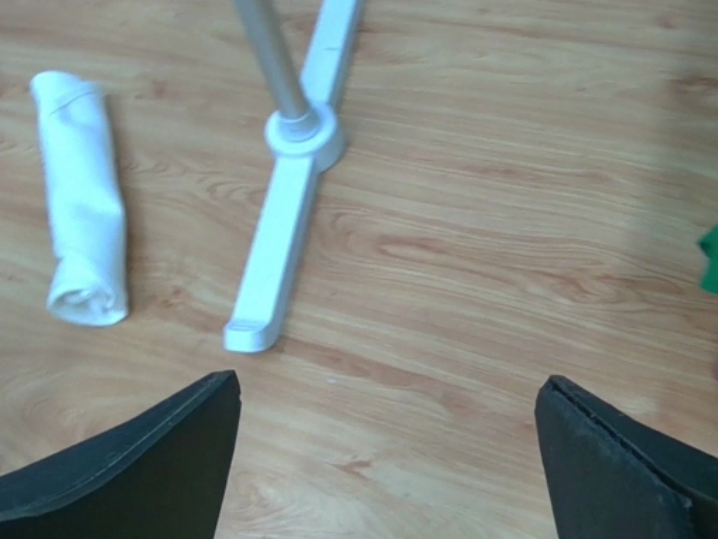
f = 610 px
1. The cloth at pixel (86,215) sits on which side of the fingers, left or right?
left
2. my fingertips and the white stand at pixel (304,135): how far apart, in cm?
35.3
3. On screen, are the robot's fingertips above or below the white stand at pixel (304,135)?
below
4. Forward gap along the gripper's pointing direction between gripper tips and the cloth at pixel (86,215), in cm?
27.1
